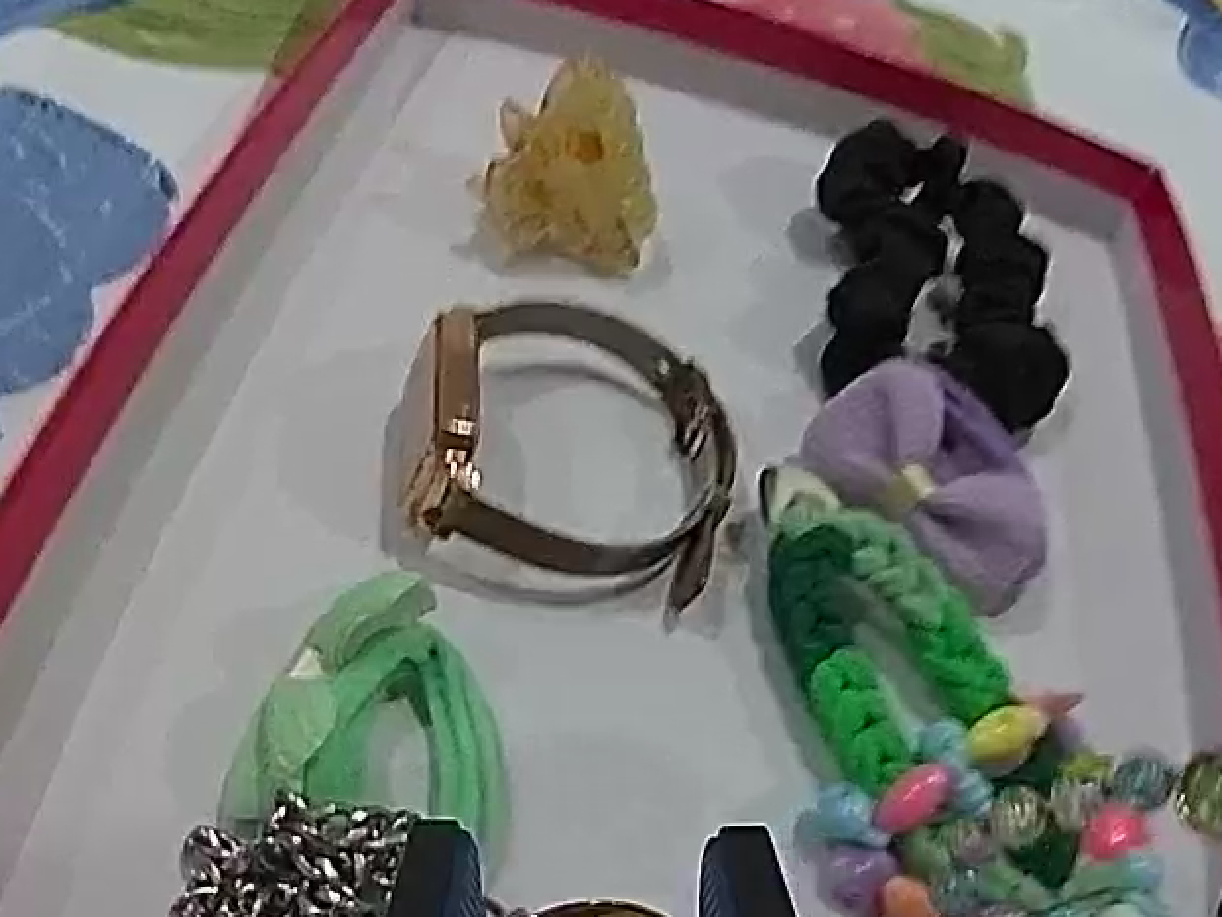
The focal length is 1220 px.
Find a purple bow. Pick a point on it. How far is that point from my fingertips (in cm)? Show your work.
Where the fingertips would meet: pixel (583, 871), depth ≈ 13.1 cm
Purple bow: pixel (898, 445), depth ≈ 21.9 cm
Forward = object depth - fingertip depth = 21.9 - 13.1 = 8.8 cm
Right of the fingertips ≈ 5.8 cm
Down from the fingertips ≈ -5.5 cm
Straight-line distance = √(forward² + right² + down²) = √(8.8² + 5.8² + (-5.5)²) = 11.9 cm
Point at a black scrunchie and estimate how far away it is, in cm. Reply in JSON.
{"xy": [898, 197], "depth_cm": 26.6}
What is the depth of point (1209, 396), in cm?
24.6
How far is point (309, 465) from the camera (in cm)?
20.3
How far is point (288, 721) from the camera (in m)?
0.166
